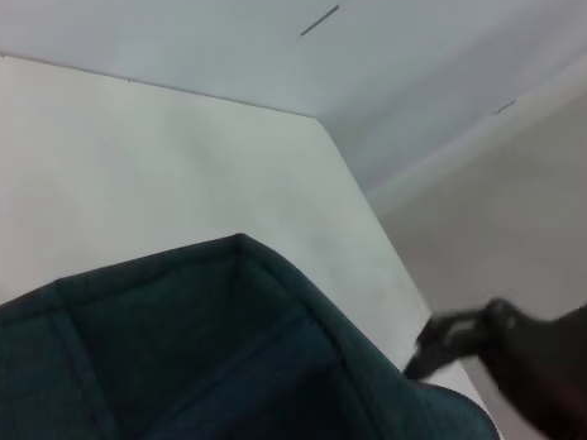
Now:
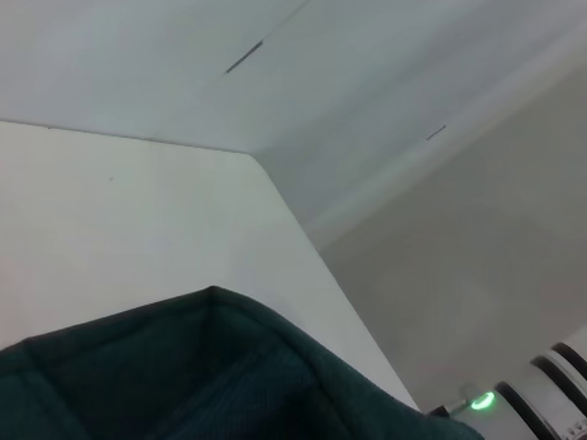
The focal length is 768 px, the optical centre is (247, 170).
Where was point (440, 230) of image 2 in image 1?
[503, 206]
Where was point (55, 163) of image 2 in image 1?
[131, 115]
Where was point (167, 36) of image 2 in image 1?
out of view
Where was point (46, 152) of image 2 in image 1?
[123, 103]
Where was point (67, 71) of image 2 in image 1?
[149, 26]
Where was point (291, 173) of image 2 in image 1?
[356, 139]
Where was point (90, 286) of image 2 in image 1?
[160, 234]
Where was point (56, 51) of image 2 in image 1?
[140, 5]
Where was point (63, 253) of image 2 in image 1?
[137, 201]
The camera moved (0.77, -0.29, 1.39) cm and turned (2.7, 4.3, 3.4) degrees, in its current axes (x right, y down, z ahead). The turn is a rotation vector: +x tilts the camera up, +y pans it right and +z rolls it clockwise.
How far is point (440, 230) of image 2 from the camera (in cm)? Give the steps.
Match in image 1: (503, 206)
Lens distortion: small
Corrected for the turn = (503, 206) rotated by (-2.7, -4.3, -3.4) degrees = (444, 228)
Shift in x = 444 - 440 = 4 px, too small to triangulate
Depth by eye ≈ 146.8 cm
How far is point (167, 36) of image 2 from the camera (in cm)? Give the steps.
Match in image 1: out of view, so can't triangulate
Depth by eye ≈ 57.1 cm
